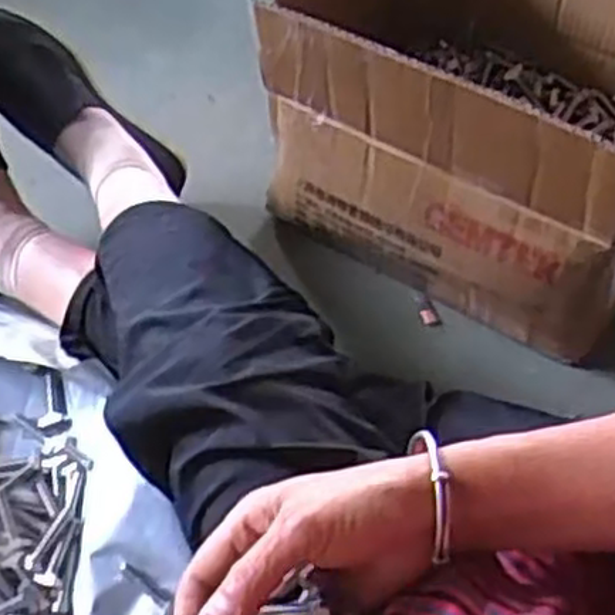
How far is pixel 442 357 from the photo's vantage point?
34.22 inches

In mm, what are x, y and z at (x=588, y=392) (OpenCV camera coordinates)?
(256, 77, 833)

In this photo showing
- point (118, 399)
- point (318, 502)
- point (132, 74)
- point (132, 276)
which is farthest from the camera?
point (132, 74)

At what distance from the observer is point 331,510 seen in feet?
1.29

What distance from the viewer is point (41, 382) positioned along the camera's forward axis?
2.781 ft

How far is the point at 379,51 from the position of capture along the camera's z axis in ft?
2.29

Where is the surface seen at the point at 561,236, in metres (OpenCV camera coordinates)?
(0.203, -0.057, 0.735)

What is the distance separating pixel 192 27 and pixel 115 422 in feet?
2.51

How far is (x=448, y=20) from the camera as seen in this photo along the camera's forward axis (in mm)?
908

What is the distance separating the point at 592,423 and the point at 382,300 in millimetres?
533

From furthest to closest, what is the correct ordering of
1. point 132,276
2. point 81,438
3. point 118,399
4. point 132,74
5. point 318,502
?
point 132,74 > point 81,438 > point 132,276 > point 118,399 > point 318,502

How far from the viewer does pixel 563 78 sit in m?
0.90

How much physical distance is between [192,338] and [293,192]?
0.38 m

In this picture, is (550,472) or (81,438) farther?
(81,438)

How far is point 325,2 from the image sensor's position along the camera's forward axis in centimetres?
86.2

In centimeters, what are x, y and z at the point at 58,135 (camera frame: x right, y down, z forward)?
(-23.5, -16.3, 89.4)

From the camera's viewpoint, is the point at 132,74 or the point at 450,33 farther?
the point at 132,74

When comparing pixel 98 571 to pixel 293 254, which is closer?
pixel 98 571

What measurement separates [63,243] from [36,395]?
0.14m

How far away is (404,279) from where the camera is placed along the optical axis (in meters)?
0.90

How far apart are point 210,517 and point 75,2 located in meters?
0.91

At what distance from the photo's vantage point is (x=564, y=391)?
836mm

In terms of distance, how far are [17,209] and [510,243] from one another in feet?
1.45
